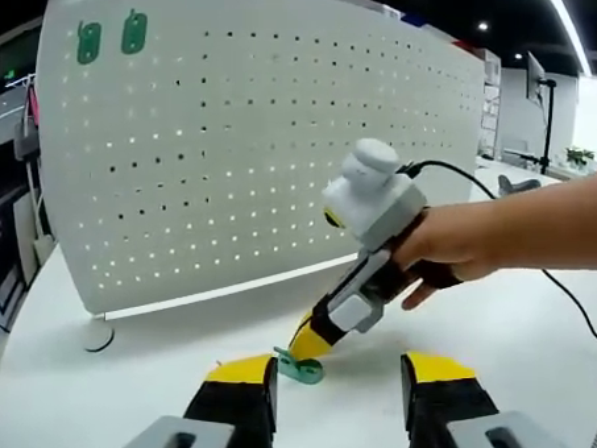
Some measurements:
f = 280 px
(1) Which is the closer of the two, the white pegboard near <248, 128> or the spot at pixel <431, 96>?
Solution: The white pegboard near <248, 128>.
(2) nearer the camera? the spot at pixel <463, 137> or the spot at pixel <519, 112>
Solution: The spot at pixel <463, 137>.
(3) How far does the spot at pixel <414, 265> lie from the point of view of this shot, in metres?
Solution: 0.229m.
